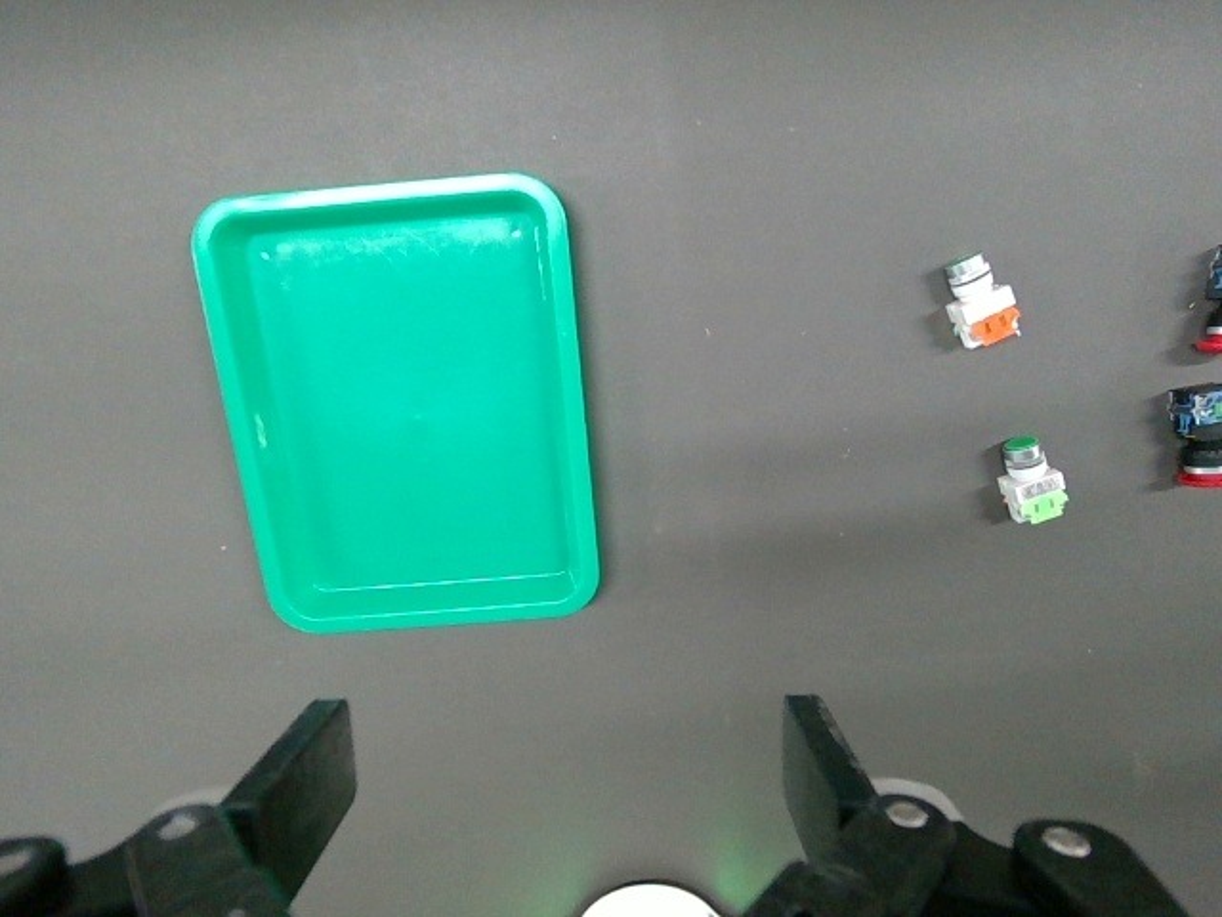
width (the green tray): 0.26 meters
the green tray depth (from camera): 0.56 meters
